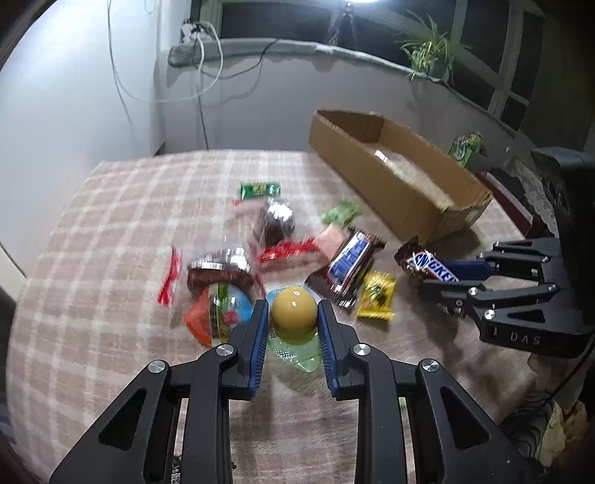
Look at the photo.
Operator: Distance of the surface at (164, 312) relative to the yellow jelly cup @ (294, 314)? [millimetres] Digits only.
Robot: 101
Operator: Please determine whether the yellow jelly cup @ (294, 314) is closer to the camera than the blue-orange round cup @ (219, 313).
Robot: yes
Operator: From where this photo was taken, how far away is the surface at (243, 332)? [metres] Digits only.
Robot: 0.091
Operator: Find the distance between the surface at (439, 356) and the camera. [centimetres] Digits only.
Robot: 14.1
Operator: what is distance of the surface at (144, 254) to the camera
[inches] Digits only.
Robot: 6.9
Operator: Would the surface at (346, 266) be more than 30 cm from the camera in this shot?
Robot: no
